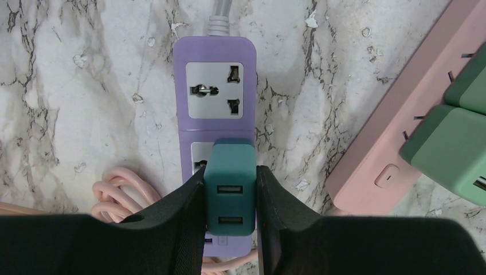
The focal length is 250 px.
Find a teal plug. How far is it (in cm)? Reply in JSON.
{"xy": [230, 173], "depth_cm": 11.8}
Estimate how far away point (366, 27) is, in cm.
16.5
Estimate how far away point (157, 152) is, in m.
0.196
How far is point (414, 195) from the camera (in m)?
0.208
